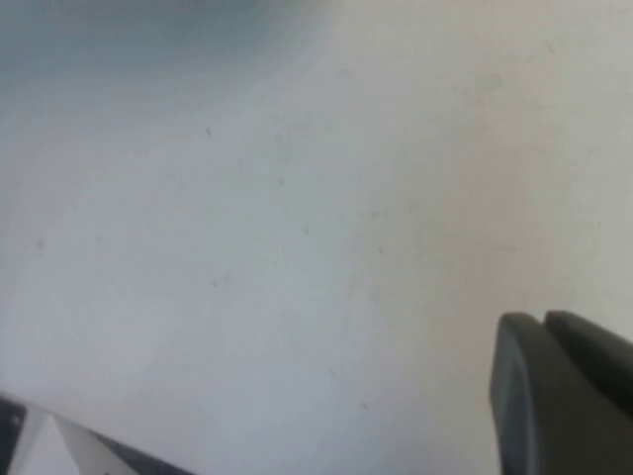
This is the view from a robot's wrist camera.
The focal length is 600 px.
Input: farther from camera: the spot at <510, 359> than the spot at <533, 113>? (yes/no)
Output: No.
Input: Estimate how far from the lens the spot at <564, 398> is. [meters]
Output: 0.082 m.
Input: Which has more distance from the camera: the spot at <504, 99> or the spot at <522, 424>?
Output: The spot at <504, 99>.
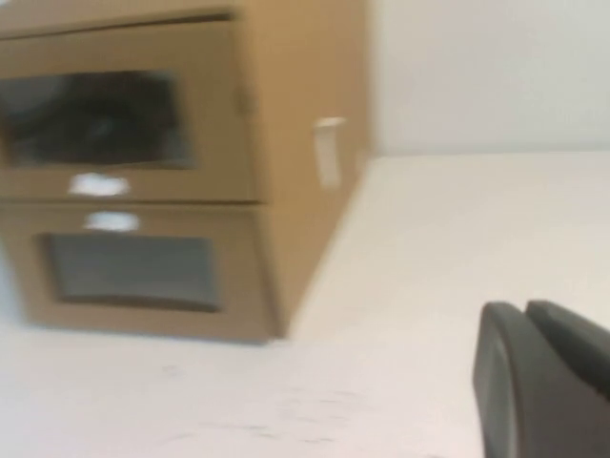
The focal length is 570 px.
Input: farther from camera: the spot at <114, 217> than the spot at <332, 154>? (yes/no)
Output: No.
Input: Estimate how far from the lens the spot at <197, 211> is. [meters]
Output: 0.463 m.
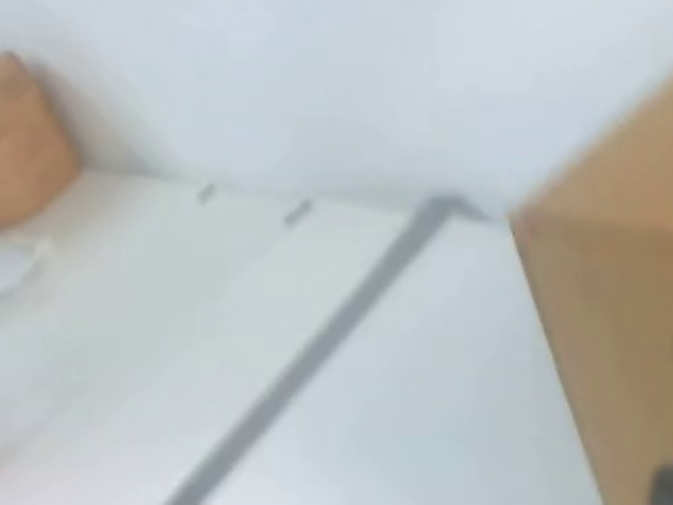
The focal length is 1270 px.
Input: Estimate how far from the lens the spot at <306, 72> is. [meters]
Output: 1.079 m.
